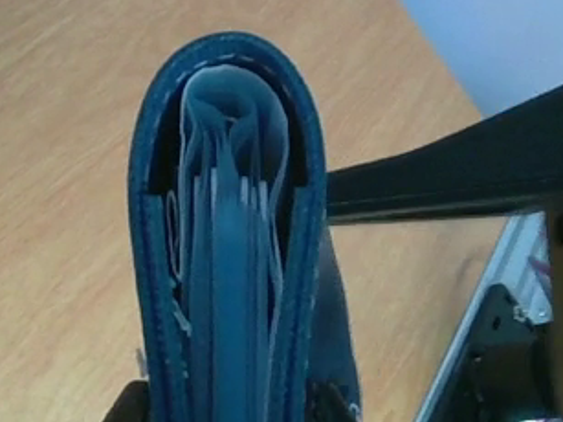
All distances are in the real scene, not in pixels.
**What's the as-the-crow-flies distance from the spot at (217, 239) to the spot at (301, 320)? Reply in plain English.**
The distance from the spot at (217, 239) to the spot at (301, 320) is 1.2 cm.

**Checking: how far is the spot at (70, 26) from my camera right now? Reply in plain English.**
Relative to the camera, the spot at (70, 26) sits at a depth of 46.5 cm.

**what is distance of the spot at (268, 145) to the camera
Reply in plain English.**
From the viewpoint of this photo, the spot at (268, 145) is 7.6 cm away.

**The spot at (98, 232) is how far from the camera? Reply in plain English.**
The spot at (98, 232) lies at roughly 43.5 cm from the camera.

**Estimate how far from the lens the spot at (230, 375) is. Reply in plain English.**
The z-distance from the camera to the spot at (230, 375) is 7.1 cm.

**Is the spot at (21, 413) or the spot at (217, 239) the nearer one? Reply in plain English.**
The spot at (21, 413) and the spot at (217, 239) differ in depth, and the closer of them is the spot at (217, 239).

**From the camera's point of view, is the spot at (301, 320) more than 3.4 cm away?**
Yes.

